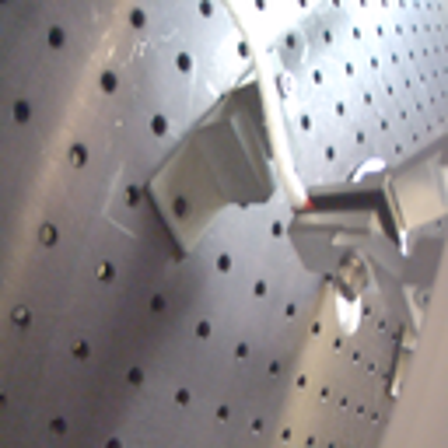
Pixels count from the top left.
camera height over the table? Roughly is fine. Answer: 14 centimetres
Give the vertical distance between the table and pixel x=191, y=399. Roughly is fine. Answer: 0 centimetres
